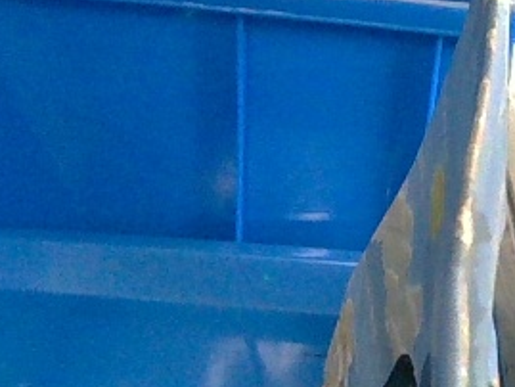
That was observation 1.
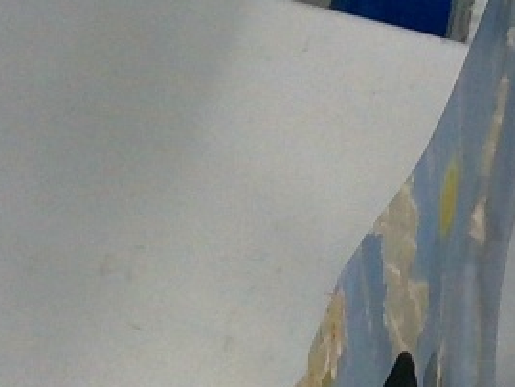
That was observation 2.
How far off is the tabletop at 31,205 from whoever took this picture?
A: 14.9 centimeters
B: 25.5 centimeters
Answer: B
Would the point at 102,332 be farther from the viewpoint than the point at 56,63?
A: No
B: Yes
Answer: A
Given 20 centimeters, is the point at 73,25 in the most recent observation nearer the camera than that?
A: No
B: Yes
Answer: A
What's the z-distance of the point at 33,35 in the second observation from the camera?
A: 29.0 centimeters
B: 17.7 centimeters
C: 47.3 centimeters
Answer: A
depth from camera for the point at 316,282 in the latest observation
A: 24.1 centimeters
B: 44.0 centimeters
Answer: A
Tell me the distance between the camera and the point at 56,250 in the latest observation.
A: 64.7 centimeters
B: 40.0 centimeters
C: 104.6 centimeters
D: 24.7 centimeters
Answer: D
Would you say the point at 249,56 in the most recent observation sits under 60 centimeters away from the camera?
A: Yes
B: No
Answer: A
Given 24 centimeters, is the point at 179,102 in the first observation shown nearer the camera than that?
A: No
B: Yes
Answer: A
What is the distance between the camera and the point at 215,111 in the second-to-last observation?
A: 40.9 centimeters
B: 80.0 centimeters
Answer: A
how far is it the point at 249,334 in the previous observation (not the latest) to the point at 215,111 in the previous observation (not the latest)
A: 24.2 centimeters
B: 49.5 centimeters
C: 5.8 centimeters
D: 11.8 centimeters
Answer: D
